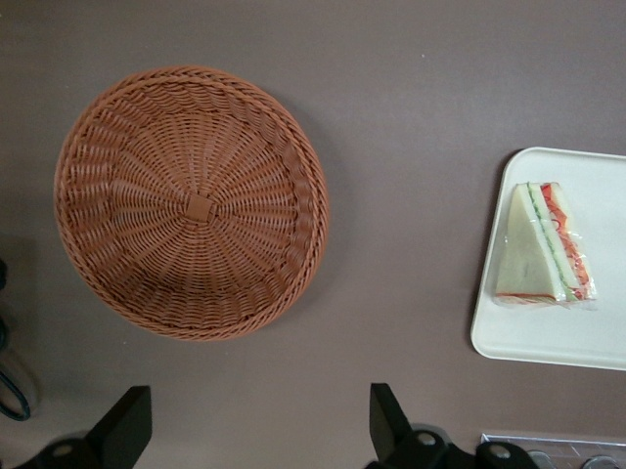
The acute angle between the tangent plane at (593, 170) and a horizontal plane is 1 degree.
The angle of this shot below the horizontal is 79 degrees.
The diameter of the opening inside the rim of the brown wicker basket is 10.7 inches.
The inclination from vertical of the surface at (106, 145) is 28 degrees.
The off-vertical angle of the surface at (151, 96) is 29 degrees.
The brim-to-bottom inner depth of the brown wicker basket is 1.8 inches.
